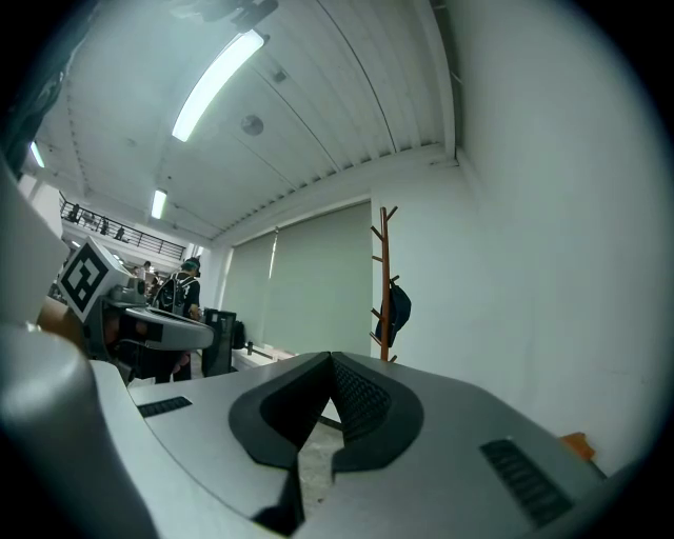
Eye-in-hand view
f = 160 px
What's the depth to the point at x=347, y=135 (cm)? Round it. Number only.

133

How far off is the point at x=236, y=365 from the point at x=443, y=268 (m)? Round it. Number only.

3.04

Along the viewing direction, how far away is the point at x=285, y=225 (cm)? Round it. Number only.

248

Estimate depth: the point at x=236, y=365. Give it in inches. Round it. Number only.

81

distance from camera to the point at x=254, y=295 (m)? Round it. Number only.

2.48

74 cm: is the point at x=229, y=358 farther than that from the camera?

yep

